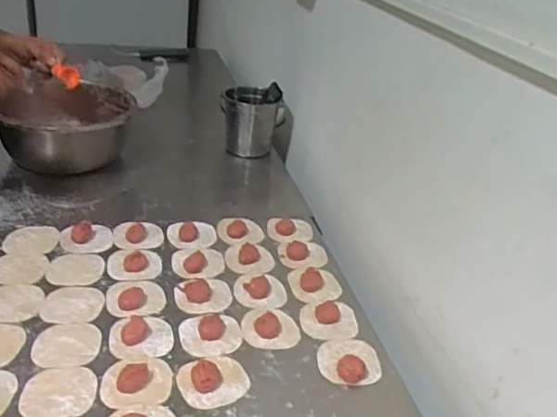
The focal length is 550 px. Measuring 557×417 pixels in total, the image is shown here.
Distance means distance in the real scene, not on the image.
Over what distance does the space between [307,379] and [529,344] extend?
0.270 meters

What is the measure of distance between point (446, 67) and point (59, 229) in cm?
66.1

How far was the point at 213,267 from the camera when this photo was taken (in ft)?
2.912

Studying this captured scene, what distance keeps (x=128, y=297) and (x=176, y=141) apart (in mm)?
571

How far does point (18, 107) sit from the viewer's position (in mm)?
999

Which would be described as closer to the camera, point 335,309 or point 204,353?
point 204,353

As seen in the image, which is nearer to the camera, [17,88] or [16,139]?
[17,88]

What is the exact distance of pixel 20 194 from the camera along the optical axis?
3.351 ft

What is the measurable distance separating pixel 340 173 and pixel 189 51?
1.156 m

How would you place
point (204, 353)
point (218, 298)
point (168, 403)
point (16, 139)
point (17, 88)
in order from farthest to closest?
point (16, 139) → point (17, 88) → point (218, 298) → point (204, 353) → point (168, 403)

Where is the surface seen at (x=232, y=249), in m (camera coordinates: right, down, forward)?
(-0.078, 0.069, 0.929)

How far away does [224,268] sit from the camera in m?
0.886

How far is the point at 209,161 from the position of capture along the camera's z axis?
1278 millimetres

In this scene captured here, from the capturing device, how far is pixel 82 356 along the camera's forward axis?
704 millimetres

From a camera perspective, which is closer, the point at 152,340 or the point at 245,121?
the point at 152,340

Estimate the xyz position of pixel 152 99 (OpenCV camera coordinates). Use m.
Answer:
(-0.348, -0.299, 1.514)

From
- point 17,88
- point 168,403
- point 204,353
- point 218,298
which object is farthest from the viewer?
point 17,88

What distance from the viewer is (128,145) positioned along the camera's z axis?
1.184m

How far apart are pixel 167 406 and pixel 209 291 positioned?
213mm

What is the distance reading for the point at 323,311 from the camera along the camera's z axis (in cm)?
81.9

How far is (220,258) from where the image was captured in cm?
91.3

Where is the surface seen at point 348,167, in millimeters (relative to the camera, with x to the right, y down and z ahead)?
(135, -79, 1074)

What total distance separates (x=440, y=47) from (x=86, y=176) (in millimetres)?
705
